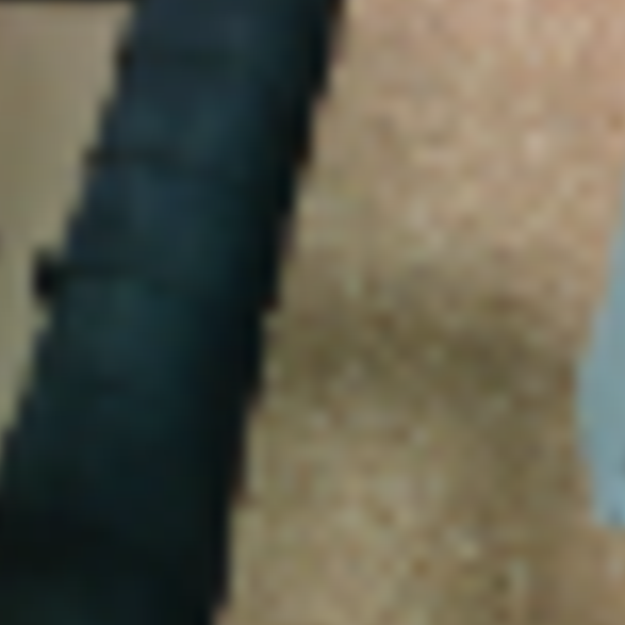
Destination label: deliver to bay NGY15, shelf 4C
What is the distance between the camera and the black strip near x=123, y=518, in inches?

8.0

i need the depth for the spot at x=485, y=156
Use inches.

16.2

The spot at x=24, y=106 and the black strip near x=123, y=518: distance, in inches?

5.9

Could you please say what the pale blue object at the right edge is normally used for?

I'm sorry, but too little of it is visible to tell what it is or what it is used for.

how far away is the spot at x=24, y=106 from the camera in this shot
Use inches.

13.2

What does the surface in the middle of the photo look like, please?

A speckled tan or brownish surface

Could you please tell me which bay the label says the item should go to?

The label says the item should go to bay NGY15.

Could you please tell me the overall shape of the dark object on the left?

A long, slanted band

